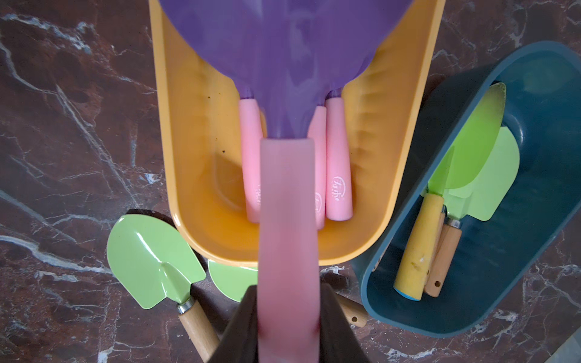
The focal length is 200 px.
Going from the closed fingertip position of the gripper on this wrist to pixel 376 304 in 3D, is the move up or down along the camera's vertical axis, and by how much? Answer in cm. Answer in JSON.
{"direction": "down", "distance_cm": 6.5}

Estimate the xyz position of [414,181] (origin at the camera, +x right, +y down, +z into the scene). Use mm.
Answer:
(100, 1, 162)

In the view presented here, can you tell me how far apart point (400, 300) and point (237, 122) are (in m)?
0.25

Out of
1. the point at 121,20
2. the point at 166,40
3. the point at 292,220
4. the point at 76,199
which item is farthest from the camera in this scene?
the point at 76,199

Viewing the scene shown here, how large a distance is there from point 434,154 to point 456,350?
1.266ft

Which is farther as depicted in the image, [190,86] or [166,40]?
[190,86]

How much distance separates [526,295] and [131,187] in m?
0.57

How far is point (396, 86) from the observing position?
0.497 ft

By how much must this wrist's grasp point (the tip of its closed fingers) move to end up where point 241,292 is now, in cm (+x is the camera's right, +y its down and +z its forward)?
(-5.6, 7.1, 14.0)

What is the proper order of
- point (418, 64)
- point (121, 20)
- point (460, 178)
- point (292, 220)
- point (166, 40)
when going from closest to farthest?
point (292, 220) < point (166, 40) < point (418, 64) < point (121, 20) < point (460, 178)

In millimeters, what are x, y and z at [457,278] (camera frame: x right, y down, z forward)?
(204, 111, 246)

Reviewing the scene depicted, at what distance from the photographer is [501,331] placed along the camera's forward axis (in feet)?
1.14

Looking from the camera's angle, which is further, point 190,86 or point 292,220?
point 190,86

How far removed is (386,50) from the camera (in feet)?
0.53

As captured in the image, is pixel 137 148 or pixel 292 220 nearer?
pixel 292 220

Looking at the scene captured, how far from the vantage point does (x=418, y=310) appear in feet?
0.75

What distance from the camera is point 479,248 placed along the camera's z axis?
239mm

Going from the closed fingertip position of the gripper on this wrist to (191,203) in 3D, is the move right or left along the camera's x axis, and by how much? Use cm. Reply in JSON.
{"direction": "left", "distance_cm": 7.3}

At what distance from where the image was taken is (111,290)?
22.0 centimetres

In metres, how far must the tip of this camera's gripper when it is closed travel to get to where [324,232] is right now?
0.10

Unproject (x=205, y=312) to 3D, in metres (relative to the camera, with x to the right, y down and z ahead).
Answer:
(-0.101, 0.148, 0.245)

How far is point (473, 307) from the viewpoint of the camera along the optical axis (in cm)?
22.4

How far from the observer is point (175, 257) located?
0.705 ft

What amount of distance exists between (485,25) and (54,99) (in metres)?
0.38

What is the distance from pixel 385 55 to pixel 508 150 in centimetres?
18.6

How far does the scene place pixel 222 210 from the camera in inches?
7.42

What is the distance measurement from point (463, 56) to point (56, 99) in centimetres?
36.4
